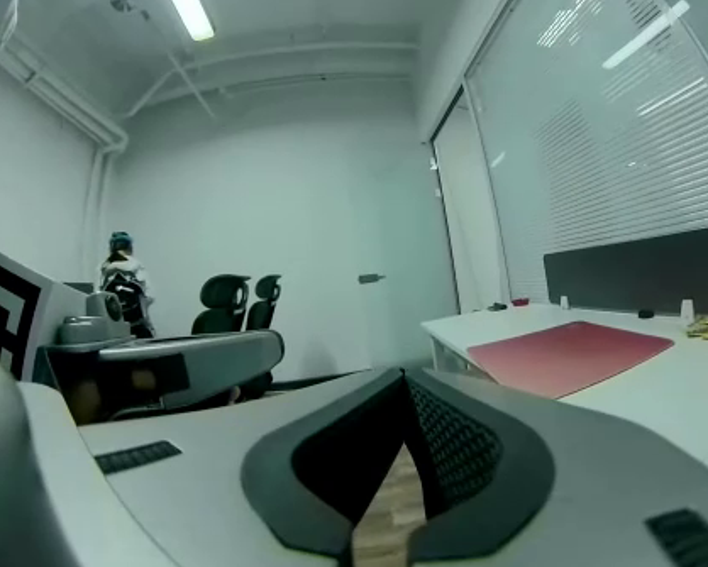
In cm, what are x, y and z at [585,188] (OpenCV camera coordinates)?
(87.9, -34.3, 68.2)

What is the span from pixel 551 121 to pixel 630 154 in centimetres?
43.8

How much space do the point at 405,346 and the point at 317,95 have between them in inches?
109.33

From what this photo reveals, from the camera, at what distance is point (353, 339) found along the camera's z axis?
7.570 feet

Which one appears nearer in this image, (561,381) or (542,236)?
(561,381)

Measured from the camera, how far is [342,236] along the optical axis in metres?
2.322

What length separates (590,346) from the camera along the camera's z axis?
1.594 ft

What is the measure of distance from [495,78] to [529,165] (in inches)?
24.90

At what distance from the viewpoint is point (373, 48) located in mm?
2088

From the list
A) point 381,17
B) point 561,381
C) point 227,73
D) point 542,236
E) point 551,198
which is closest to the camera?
point 561,381

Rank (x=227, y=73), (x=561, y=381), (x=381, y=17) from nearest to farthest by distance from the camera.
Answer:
(x=561, y=381) → (x=381, y=17) → (x=227, y=73)

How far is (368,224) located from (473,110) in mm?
1319

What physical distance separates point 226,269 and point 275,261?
0.502 m

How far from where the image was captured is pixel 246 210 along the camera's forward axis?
7.856ft

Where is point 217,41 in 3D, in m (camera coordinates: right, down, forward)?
(-1.627, -2.449, 1.932)

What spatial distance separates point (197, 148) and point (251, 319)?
2.148 metres

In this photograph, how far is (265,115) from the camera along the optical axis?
2.423 meters

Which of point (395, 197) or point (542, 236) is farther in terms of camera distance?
point (395, 197)

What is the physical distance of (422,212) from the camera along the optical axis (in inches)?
89.63

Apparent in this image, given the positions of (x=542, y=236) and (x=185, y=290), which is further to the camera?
(x=185, y=290)

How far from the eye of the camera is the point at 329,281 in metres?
2.323

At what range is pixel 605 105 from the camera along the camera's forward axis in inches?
18.79

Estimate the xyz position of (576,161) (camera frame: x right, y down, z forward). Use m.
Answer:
(0.865, -0.462, 0.687)
